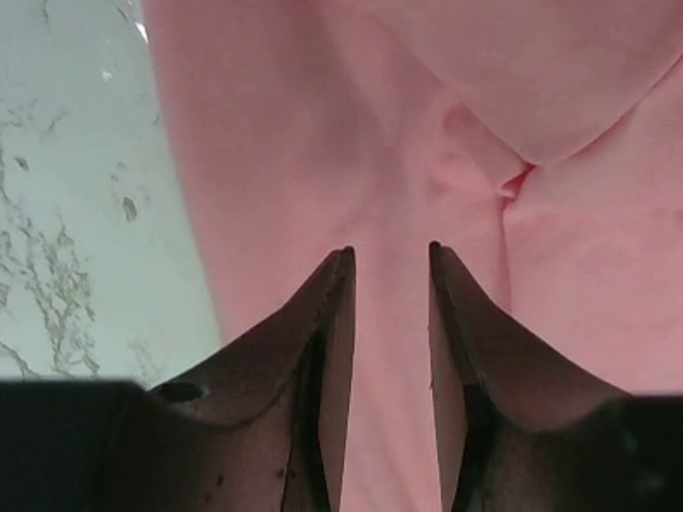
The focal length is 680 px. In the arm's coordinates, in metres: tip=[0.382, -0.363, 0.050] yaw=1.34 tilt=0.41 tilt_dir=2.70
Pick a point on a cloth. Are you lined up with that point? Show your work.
Cloth: pixel (588, 23)
Where the gripper would land: (379, 194)
Gap right in the picture ~ 0.046 m
Gap up in the picture ~ 0.047 m
Picture right, in the arm's axes = (cos(yaw), sin(yaw)) = (cos(1.34), sin(1.34)) = (0.229, 0.973)
Picture up, in the arm's axes = (-sin(yaw), cos(yaw)) = (-0.973, 0.229)
Move = gap right * picture right + gap up * picture up = 0.046 * (0.229, 0.973) + 0.047 * (-0.973, 0.229) = (-0.035, 0.056) m
Goal = tip + move = (0.382, -0.363) + (-0.035, 0.056) = (0.347, -0.307) m
Length of the move = sqrt((-0.035)**2 + 0.056**2) = 0.066 m
Lined up (within 0.02 m)? 0.066 >= 0.02, so no
